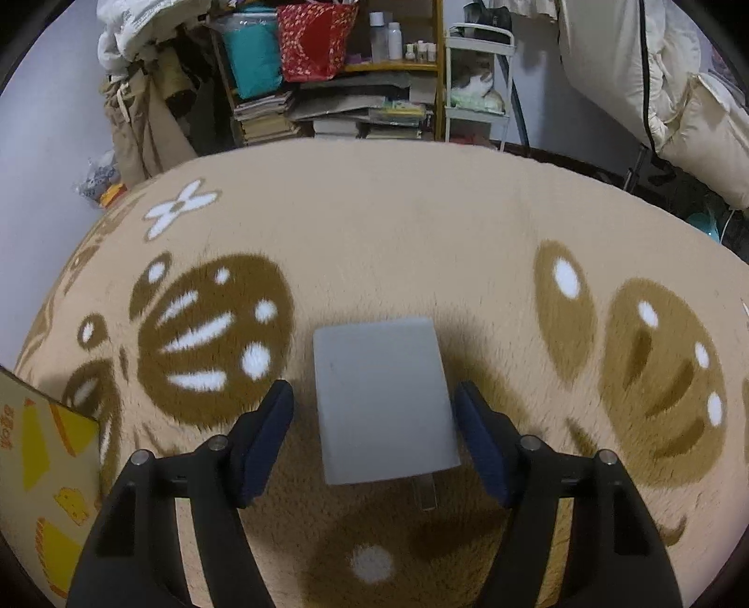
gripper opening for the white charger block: 48 mm
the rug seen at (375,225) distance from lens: 186 mm
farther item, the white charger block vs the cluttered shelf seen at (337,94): the cluttered shelf
